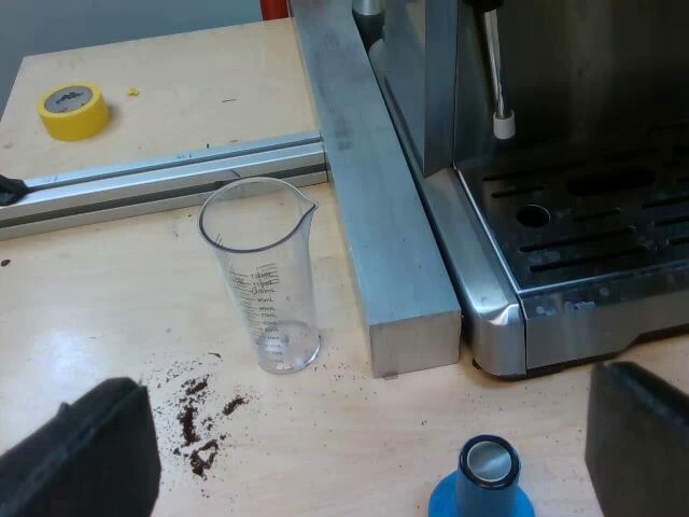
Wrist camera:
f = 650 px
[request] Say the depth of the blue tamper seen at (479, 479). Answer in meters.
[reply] 0.265 meters
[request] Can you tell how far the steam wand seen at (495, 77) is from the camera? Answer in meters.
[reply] 0.372 meters
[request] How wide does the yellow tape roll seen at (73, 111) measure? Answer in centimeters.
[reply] 5.6 centimeters
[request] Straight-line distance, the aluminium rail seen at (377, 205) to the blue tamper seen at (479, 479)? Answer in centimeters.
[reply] 19.9 centimeters
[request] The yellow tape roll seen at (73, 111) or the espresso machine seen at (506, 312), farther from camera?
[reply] the yellow tape roll
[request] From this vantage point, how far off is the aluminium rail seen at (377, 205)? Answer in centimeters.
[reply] 41.3 centimeters
